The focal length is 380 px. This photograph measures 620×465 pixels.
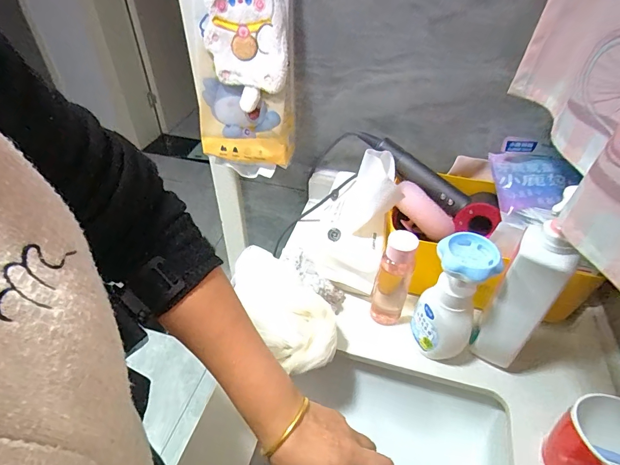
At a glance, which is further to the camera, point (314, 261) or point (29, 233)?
point (314, 261)

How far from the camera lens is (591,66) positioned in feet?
1.23

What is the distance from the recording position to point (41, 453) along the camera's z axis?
0.15 metres

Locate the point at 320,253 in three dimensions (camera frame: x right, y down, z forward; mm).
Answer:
(17, 33, 599)

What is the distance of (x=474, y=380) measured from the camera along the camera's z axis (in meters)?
0.52

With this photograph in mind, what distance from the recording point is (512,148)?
58.9 cm

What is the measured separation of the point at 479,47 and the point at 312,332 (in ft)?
1.62

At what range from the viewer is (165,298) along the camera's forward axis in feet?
1.04

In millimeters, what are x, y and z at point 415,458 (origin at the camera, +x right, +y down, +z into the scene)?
(161, 344, 578)

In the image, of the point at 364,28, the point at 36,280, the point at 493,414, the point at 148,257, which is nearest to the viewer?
the point at 36,280

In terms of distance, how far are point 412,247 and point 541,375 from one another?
0.26 m

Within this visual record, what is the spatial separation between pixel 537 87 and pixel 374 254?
0.31 meters

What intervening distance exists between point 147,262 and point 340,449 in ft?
0.77

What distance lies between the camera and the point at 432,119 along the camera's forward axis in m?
0.67

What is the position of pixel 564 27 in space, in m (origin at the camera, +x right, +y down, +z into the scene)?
(0.303, -0.244, 0.452)

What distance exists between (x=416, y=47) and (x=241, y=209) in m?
0.53

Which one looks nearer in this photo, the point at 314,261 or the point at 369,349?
the point at 369,349

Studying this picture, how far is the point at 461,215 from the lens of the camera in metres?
0.60

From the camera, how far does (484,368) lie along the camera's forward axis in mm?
528

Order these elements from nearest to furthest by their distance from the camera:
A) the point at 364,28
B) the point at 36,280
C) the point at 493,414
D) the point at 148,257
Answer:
1. the point at 36,280
2. the point at 148,257
3. the point at 493,414
4. the point at 364,28

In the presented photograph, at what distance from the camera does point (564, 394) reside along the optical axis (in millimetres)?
495

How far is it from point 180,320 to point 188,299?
0.02 meters

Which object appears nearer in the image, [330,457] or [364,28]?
[330,457]
